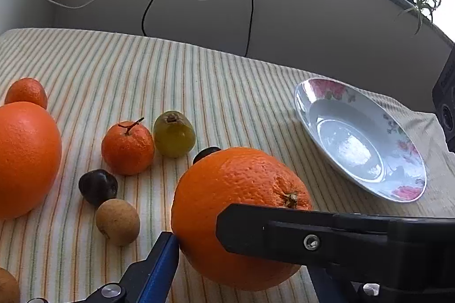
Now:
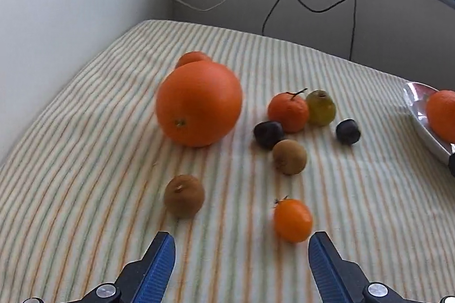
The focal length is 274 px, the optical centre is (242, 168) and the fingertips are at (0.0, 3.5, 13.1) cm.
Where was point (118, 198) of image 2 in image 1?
out of view
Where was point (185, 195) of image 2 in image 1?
out of view
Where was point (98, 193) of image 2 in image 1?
out of view
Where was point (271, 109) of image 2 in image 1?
[104, 149]
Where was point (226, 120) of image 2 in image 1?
[35, 184]
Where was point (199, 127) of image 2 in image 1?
[1, 202]
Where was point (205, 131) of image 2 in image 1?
[10, 204]
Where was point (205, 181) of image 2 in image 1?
[25, 264]
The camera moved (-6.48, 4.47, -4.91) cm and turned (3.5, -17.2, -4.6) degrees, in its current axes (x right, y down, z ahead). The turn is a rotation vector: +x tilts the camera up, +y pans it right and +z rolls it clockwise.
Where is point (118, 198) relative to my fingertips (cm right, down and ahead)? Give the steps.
In image 1: out of view, so can't triangulate
Depth ≈ 16.9 cm
Right of the camera ≈ -8.2 cm
Down from the camera ≈ 2.0 cm
From the fingertips = (right, down, depth) - fingertips = (-8.2, 2.0, 16.9) - (0.0, 3.5, 13.1) = (-8.2, -1.5, 3.8) cm
Between the fingers? no
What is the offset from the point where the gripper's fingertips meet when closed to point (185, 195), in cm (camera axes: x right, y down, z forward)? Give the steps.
In image 1: out of view, so can't triangulate
Depth ≈ 15.7 cm
Right of the camera = (x - centre x) · depth / focal length = (185 - 242) · 15.7 / 274 = -3.3 cm
Down from the camera = (y - centre y) · depth / focal length = (195 - 168) · 15.7 / 274 = 1.5 cm
From the fingertips = (right, down, depth) - fingertips = (-3.3, 1.5, 15.7) - (0.0, 3.5, 13.1) = (-3.3, -2.0, 2.6) cm
Between the fingers? no
